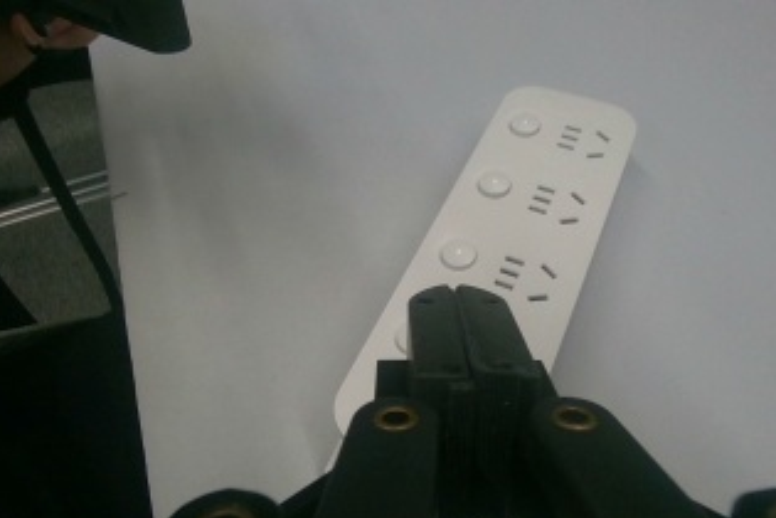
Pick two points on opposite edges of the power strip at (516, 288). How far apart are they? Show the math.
True size ≈ 6.7 cm
Opposite edges: (427, 238), (568, 318)
Size in pixels = √((568 − 427)² + (318 − 238)²) = 162 px
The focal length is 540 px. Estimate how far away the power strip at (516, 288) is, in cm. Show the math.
Depth = focal length × true size / size in pixels = 540 × 6.7 / 162 = 22.3 cm
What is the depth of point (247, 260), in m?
0.269
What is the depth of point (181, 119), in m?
0.328
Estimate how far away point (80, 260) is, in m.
1.152
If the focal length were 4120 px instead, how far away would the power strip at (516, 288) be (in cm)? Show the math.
Depth = focal length × true size / size in pixels = 4120 × 6.7 / 162 = 170.4 cm
